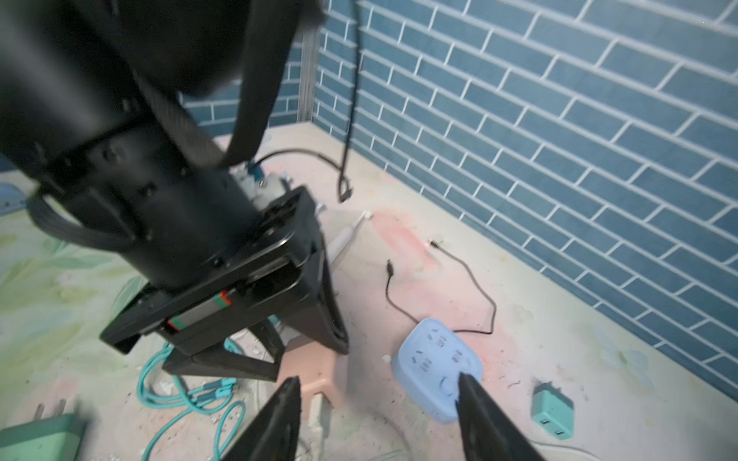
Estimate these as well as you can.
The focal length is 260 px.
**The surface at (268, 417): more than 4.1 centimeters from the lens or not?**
yes

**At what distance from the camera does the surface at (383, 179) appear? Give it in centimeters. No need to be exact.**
around 70 centimeters

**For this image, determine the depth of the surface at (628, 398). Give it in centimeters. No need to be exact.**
around 41 centimeters

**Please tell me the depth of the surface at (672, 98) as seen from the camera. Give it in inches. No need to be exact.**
around 16 inches

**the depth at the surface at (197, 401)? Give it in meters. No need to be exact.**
around 0.25 meters

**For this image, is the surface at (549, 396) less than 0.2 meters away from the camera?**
no

